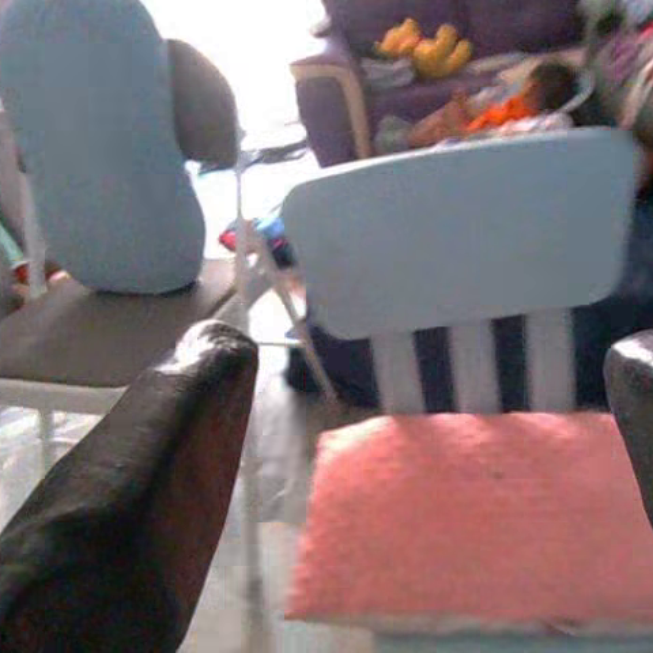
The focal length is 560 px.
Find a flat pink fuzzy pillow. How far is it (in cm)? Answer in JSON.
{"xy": [483, 509], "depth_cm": 52.9}
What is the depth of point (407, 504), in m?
0.55
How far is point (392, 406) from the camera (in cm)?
66.0
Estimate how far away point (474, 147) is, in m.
0.54
